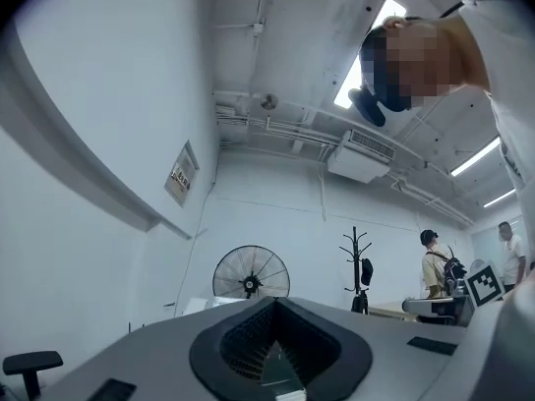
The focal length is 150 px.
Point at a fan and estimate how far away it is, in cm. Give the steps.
Location: (250, 269)
Opposite edges: (214, 272), (287, 272)
Size in pixels = 287 - 214 = 73 px
Real size: about 73.4 cm
Distance from the camera = focal length * real size / size in pixels = 150 * 73.4 / 73 = 150.8 cm
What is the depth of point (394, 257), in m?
2.180
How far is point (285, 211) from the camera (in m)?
2.162
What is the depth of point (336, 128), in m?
2.059
